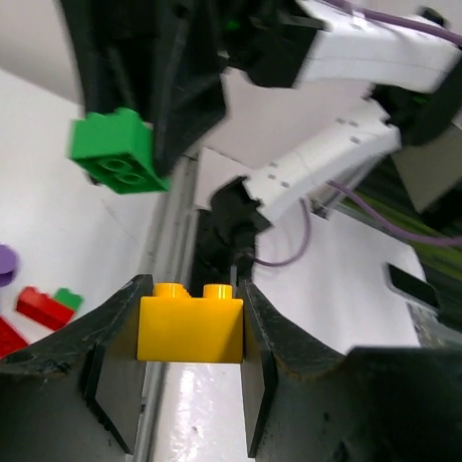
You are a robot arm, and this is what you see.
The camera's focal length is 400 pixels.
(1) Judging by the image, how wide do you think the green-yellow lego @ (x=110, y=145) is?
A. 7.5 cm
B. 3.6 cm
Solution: B.
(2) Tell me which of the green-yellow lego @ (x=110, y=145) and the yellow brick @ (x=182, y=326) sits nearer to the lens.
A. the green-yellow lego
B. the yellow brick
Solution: B.
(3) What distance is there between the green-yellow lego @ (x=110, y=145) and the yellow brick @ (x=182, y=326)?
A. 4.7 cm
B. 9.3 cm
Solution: B.
